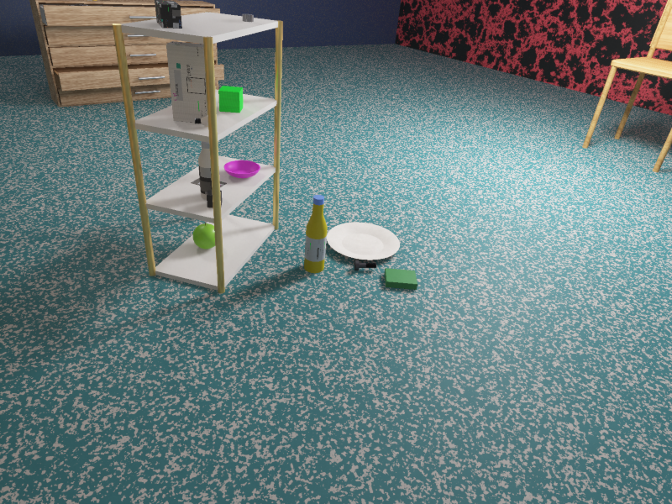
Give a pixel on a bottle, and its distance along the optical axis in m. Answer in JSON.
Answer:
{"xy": [316, 238], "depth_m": 1.334}

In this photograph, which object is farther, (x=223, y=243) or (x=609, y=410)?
(x=223, y=243)

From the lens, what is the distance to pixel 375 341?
1.168 m

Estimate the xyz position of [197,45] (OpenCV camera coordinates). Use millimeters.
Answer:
(-307, -458, 1059)

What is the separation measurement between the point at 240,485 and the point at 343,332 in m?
0.455

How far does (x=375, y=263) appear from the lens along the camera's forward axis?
1.427 m

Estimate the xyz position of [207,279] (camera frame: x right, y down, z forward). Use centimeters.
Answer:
(-35.2, 7.5, 130.4)

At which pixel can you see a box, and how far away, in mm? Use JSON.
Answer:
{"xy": [401, 279], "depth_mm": 1371}

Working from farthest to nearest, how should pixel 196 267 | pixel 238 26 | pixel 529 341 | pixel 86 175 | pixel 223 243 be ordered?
pixel 86 175 → pixel 223 243 → pixel 196 267 → pixel 529 341 → pixel 238 26

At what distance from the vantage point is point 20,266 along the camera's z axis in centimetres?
130.6

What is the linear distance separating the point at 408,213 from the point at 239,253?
2.220ft

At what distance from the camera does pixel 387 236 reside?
1.593 meters

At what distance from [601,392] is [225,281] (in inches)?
37.76

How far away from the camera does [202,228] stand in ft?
4.583

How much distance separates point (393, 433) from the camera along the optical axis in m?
0.945

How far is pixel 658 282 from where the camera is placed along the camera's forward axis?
151.1 centimetres

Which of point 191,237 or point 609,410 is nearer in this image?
point 609,410

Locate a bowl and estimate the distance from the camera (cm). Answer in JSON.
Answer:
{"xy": [242, 169], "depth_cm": 143.4}

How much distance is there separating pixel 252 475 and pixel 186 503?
0.381 ft

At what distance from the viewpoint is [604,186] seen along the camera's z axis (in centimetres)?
218.2
